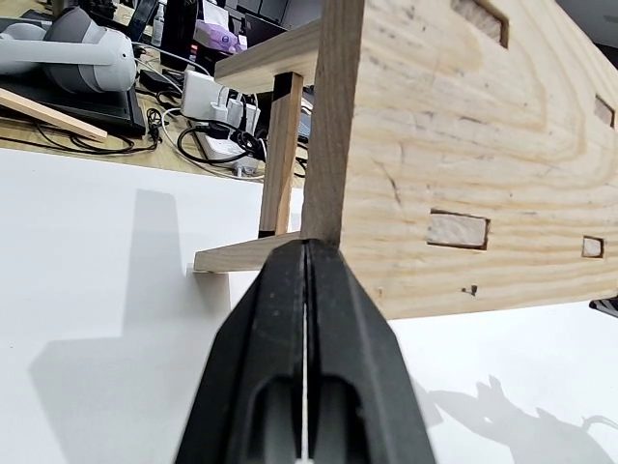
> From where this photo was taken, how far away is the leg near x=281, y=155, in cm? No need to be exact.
19 cm.
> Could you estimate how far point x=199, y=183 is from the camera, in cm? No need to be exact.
42 cm.
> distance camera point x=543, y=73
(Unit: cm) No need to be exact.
13 cm.
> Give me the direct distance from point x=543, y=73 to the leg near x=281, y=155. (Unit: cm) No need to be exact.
14 cm.
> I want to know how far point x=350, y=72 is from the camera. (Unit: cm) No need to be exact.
9 cm.
